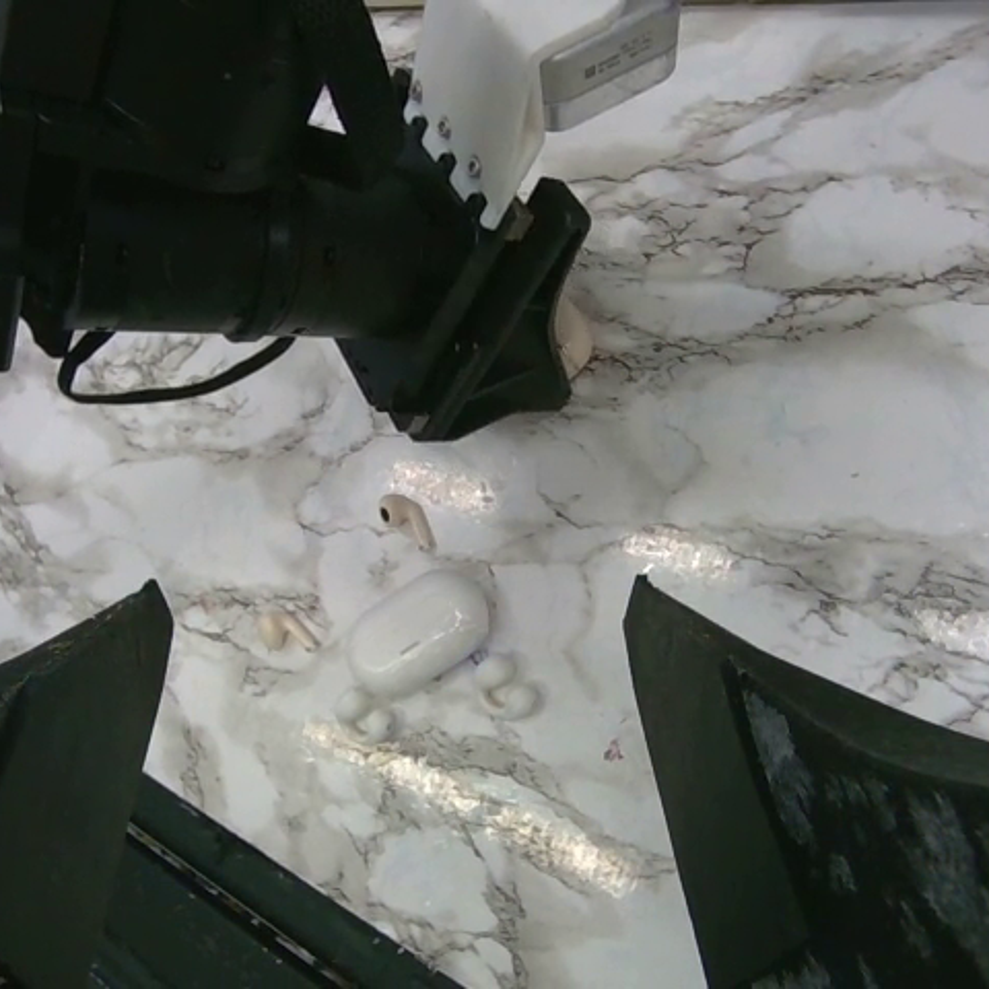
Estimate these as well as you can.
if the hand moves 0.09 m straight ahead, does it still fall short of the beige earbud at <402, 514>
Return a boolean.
True

